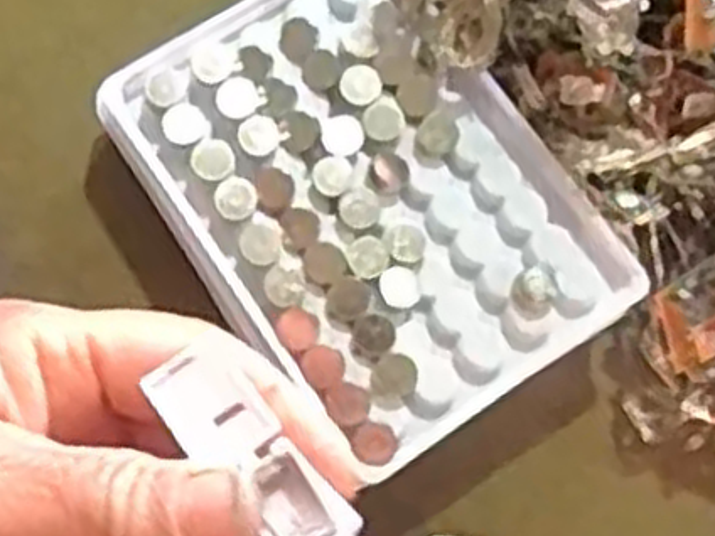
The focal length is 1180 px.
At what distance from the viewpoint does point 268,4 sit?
0.331 m

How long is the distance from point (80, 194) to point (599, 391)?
160 millimetres

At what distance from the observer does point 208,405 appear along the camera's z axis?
10.25 inches

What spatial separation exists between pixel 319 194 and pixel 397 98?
3.6 cm

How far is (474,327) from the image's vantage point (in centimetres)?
31.8

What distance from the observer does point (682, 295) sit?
1.078ft

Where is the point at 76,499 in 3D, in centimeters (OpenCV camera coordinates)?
(-5.6, 4.6, 23.4)

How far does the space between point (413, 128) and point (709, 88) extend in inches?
3.23

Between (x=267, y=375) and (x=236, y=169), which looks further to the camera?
(x=236, y=169)

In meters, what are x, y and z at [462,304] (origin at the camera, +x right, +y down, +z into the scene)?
(0.028, 0.009, 0.319)

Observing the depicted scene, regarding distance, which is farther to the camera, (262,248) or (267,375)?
(262,248)

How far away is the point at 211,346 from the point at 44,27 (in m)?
0.140

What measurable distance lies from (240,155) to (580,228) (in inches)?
3.72

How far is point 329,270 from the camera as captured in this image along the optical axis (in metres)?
0.313

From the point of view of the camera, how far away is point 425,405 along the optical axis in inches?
12.27

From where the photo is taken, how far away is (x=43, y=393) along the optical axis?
25.6cm

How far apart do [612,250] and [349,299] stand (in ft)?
0.239

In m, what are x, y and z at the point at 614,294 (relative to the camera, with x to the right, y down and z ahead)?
(0.068, 0.007, 0.325)

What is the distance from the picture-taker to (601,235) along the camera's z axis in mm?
325

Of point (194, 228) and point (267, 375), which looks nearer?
point (267, 375)

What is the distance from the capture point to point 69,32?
1.155 ft
